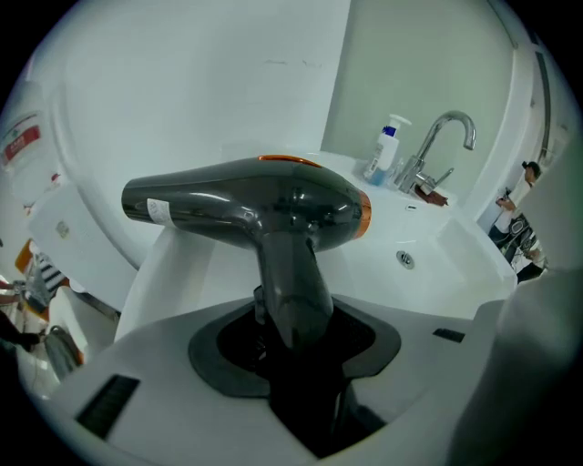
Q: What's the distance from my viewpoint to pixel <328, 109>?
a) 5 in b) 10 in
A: b
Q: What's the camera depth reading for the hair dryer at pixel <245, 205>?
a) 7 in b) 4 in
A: b
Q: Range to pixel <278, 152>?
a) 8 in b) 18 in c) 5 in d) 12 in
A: d
